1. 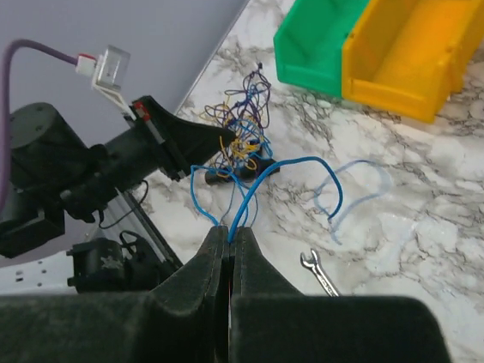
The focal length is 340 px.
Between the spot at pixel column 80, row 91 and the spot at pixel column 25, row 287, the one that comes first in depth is the spot at pixel column 25, row 287.
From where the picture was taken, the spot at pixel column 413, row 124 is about 39.9 cm away.
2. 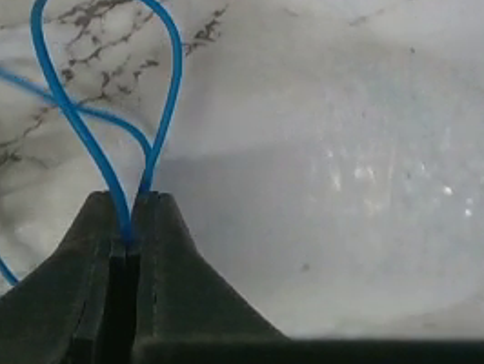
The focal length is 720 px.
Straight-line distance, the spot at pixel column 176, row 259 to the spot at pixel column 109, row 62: 6.8 cm.
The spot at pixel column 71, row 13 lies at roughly 15.3 cm from the camera.
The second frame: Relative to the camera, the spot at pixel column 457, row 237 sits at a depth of 17.1 cm.
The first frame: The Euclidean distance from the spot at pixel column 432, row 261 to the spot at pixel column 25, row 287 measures 49.5 cm.
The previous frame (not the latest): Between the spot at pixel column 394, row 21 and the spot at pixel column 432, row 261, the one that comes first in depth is the spot at pixel column 432, row 261.
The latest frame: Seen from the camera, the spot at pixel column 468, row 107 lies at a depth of 16.1 cm.
